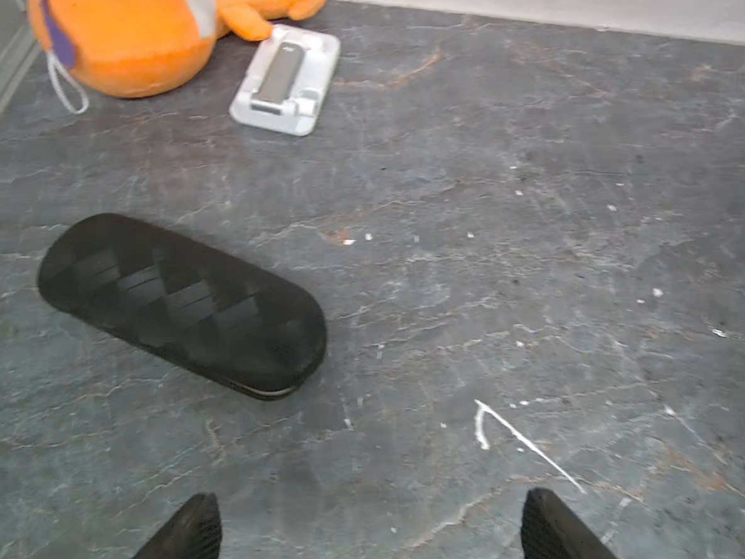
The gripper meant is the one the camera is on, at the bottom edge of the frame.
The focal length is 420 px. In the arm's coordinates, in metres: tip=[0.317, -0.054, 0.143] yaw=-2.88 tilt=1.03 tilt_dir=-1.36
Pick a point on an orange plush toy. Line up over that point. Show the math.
Orange plush toy: pixel (122, 21)
Going straight down, the gripper lands at: (349, 544)
Offset right in the image ≈ -0.151 m
Offset up in the image ≈ 0.259 m
Image right, in the arm's axes = (cos(yaw), sin(yaw)) = (cos(-2.88), sin(-2.88)) = (-0.966, -0.259)
Image up, in the arm's axes = (-sin(yaw), cos(yaw)) = (0.259, -0.966)
Move = offset right · image right + offset up · image up = -0.151 · (-0.966, -0.259) + 0.259 · (0.259, -0.966) = (0.213, -0.211) m
Goal = tip + move = (0.317, -0.054) + (0.213, -0.211) = (0.530, -0.265) m
Length of the move = √(0.213² + (-0.211)²) = 0.300 m
Lined up before the move (within 0.02 m)? 0.300 ≥ 0.02, so no
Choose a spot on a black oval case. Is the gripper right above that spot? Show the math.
Black oval case: pixel (182, 303)
Going straight down, the gripper lands at: (349, 544)
Offset right in the image ≈ -0.090 m
Offset up in the image ≈ 0.098 m
Image right, in the arm's axes = (cos(yaw), sin(yaw)) = (cos(-2.88), sin(-2.88)) = (-0.966, -0.259)
Image up, in the arm's axes = (-sin(yaw), cos(yaw)) = (0.259, -0.966)
Move = offset right · image right + offset up · image up = -0.090 · (-0.966, -0.259) + 0.098 · (0.259, -0.966) = (0.112, -0.071) m
Goal = tip + move = (0.317, -0.054) + (0.112, -0.071) = (0.429, -0.125) m
Length of the move = √(0.112² + (-0.071)²) = 0.133 m
Lined up (within 0.02 m)? 0.133 ≥ 0.02, so no
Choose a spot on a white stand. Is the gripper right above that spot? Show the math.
White stand: pixel (288, 78)
Going straight down, the gripper lands at: (349, 544)
Offset right in the image ≈ -0.055 m
Offset up in the image ≈ 0.288 m
Image right, in the arm's axes = (cos(yaw), sin(yaw)) = (cos(-2.88), sin(-2.88)) = (-0.966, -0.259)
Image up, in the arm's axes = (-sin(yaw), cos(yaw)) = (0.259, -0.966)
Move = offset right · image right + offset up · image up = -0.055 · (-0.966, -0.259) + 0.288 · (0.259, -0.966) = (0.128, -0.264) m
Goal = tip + move = (0.317, -0.054) + (0.128, -0.264) = (0.445, -0.318) m
Length of the move = √(0.128² + (-0.264)²) = 0.293 m
Lined up (within 0.02 m)? 0.293 ≥ 0.02, so no
